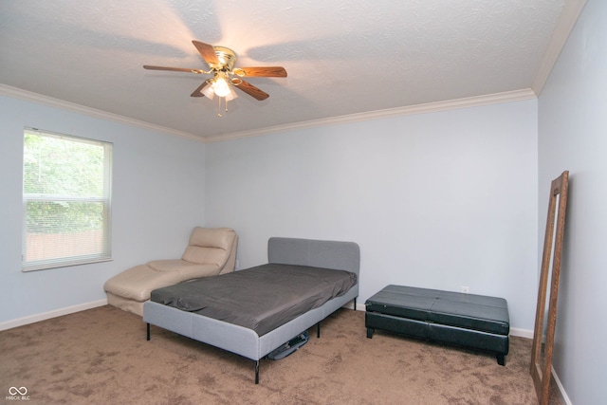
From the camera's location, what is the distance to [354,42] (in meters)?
2.41

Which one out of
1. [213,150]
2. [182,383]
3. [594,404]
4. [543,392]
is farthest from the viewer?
[213,150]

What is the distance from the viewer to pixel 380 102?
148 inches

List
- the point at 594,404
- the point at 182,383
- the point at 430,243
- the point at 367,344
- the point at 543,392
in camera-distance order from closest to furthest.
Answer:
the point at 594,404, the point at 543,392, the point at 182,383, the point at 367,344, the point at 430,243

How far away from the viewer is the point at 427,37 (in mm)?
2330

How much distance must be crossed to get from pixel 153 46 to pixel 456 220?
3416mm

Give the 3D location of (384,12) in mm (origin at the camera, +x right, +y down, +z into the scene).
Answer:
(519, -1214, 2053)

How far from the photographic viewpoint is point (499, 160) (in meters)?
3.44

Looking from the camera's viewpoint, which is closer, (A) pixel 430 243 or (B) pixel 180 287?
(B) pixel 180 287

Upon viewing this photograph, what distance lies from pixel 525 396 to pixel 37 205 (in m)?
5.02

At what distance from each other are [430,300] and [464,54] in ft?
7.46

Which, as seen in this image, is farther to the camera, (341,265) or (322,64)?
(341,265)

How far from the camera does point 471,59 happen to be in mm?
2656

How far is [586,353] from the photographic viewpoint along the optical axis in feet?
6.07

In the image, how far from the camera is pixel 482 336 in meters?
2.73

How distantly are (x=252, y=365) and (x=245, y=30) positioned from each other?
104 inches

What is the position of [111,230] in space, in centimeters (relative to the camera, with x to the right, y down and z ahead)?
(-259, 37, 433)

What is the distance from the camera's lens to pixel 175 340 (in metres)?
3.19

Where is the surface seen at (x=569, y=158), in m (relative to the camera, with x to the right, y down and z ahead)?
(1.88, -0.31, 2.27)

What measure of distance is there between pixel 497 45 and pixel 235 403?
10.5ft

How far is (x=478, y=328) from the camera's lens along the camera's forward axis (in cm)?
275

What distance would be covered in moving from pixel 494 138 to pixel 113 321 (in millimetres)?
4723
